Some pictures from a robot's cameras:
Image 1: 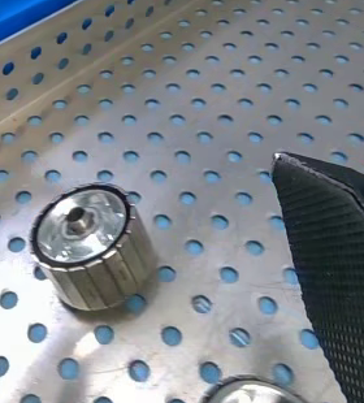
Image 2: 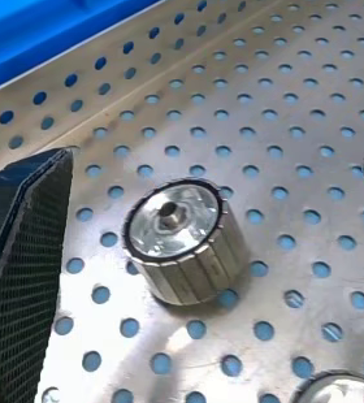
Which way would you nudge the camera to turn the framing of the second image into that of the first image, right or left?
right
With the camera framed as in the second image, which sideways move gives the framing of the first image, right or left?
right
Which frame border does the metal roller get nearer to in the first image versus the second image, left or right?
left
